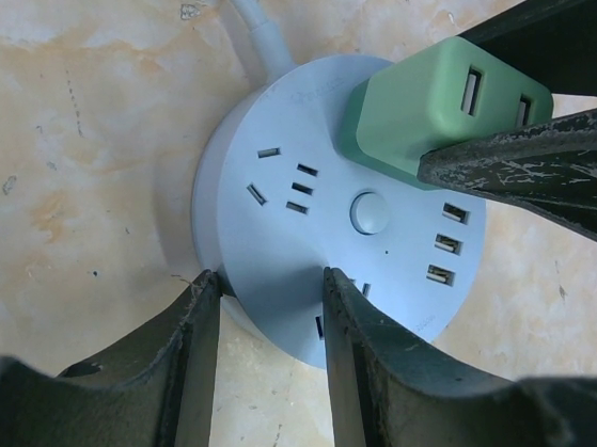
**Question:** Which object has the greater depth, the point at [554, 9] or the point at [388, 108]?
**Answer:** the point at [388, 108]

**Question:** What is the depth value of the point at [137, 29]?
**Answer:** 0.153 m

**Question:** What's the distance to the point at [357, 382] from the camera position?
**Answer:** 0.082 m

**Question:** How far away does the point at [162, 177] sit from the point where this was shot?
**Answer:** 0.155 m

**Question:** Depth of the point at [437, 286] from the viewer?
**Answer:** 0.171 m

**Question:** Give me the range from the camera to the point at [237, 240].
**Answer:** 0.139 m

